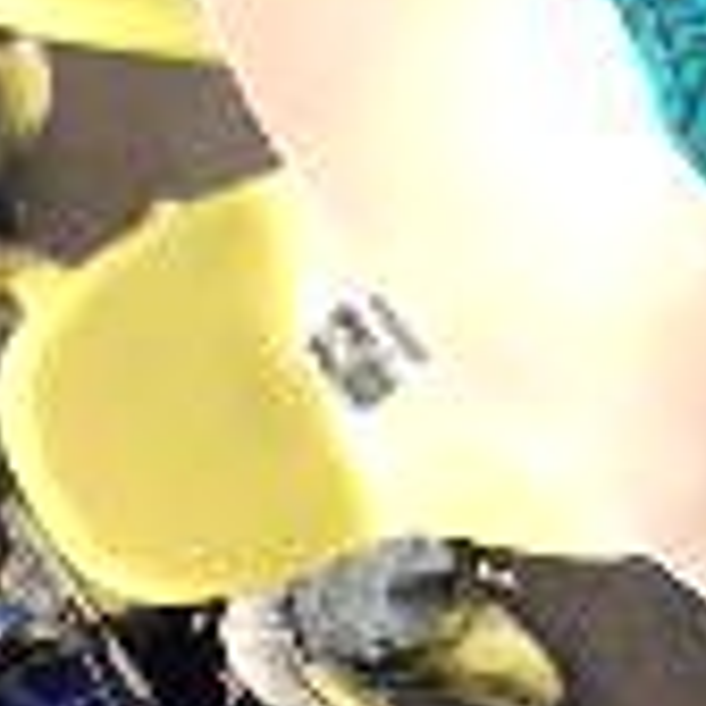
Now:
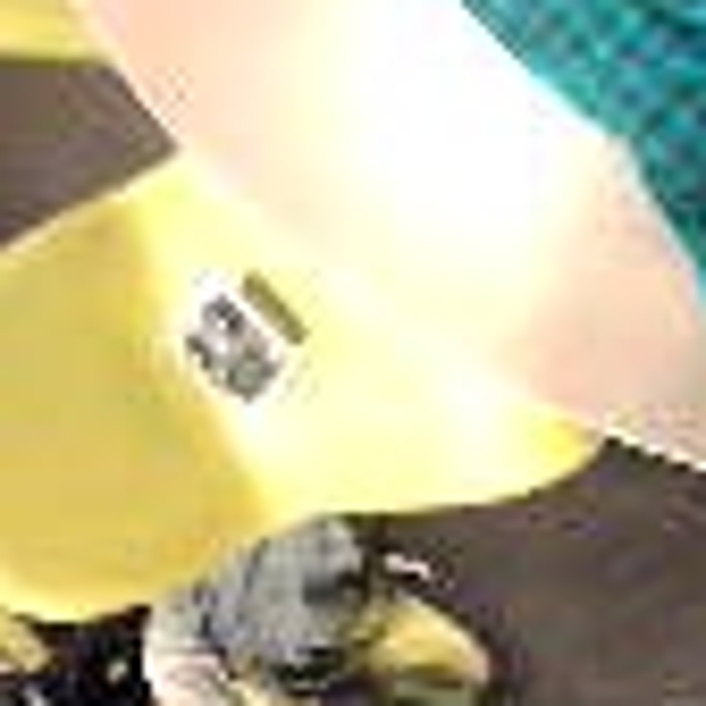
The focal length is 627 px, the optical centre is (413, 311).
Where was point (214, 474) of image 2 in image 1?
[317, 479]
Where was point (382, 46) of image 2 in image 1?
[557, 156]
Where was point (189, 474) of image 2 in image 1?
[292, 477]
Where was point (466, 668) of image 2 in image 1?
[536, 684]
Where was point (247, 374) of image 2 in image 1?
[365, 384]
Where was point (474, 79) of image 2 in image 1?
[666, 221]
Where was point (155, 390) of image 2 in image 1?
[272, 391]
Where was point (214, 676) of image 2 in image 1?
[289, 655]
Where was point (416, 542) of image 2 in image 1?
[505, 557]
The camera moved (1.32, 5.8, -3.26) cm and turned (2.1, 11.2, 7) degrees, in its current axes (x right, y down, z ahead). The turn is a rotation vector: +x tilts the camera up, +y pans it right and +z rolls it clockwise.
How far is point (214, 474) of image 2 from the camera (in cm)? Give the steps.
Same point in image 1: (317, 479)
Lens distortion: too large to triangulate
Depth ≈ 79.6 cm
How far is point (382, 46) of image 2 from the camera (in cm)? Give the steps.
Same point in image 1: (557, 156)
Lens distortion: too large to triangulate
Depth ≈ 23.1 cm
